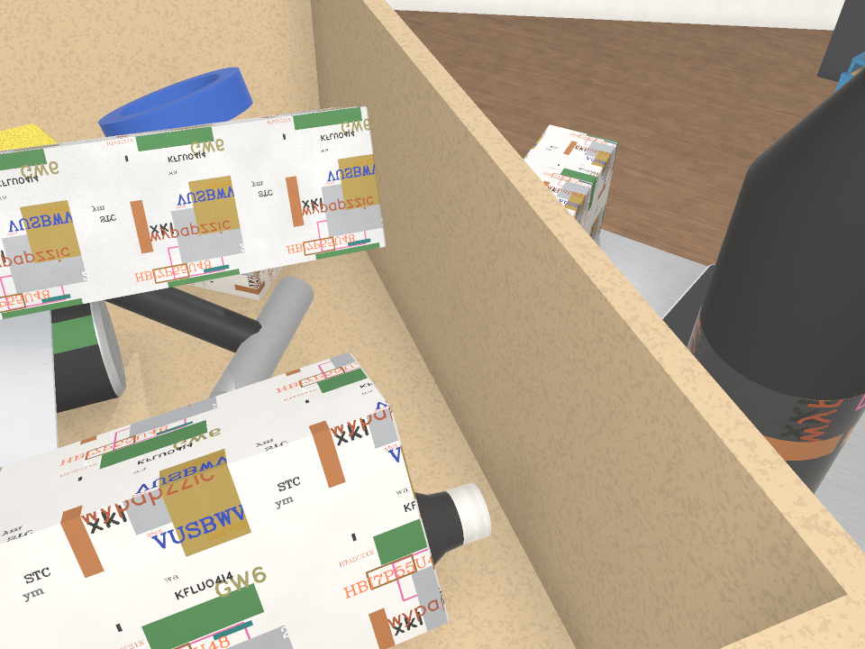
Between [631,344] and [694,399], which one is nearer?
[694,399]

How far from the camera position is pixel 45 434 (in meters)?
0.357

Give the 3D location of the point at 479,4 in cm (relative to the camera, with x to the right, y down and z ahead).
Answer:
(19.4, -130.9, 327.2)

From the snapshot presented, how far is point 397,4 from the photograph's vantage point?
3292mm

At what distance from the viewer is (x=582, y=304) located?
12.71 inches

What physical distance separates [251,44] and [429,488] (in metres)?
0.386

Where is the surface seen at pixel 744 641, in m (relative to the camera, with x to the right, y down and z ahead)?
(0.081, 0.082, 0.207)

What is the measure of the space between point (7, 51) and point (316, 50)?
22.9 cm

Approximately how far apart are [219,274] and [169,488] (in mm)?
146

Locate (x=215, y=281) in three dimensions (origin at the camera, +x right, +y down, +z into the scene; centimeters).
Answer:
(-16.8, -3.3, 62.0)

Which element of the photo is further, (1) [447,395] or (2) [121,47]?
(2) [121,47]

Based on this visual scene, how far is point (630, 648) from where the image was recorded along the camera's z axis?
361mm

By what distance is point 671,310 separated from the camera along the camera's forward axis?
0.614m

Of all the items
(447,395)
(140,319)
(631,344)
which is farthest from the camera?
(140,319)

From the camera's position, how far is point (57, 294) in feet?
1.182

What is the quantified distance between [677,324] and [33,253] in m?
0.440

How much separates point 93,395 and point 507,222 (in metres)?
0.302

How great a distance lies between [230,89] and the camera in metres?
0.539

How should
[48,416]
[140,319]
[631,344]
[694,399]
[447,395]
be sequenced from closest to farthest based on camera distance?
[694,399] → [631,344] → [48,416] → [447,395] → [140,319]

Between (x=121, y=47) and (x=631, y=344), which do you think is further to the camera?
(x=121, y=47)

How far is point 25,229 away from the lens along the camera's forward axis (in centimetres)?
35.0

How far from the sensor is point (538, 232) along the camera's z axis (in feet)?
1.133

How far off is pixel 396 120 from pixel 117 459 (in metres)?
0.288
